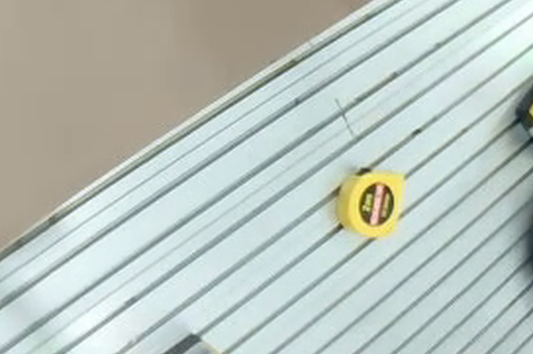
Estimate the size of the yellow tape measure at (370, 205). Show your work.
Real size ≈ 5.9 cm
Opposite edges: (370, 171), (370, 237)
Size in the image = 237 − 171 = 66 px
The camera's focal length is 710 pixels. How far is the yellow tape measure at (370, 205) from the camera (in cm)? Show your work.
Depth = focal length × real size / size in the image = 710 × 5.9 / 66 = 63.5 cm
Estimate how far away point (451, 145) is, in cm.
68.0
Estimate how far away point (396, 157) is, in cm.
65.3
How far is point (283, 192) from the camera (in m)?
0.604
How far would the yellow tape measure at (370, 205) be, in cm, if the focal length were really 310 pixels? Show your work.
Depth = focal length × real size / size in the image = 310 × 5.9 / 66 = 27.7 cm
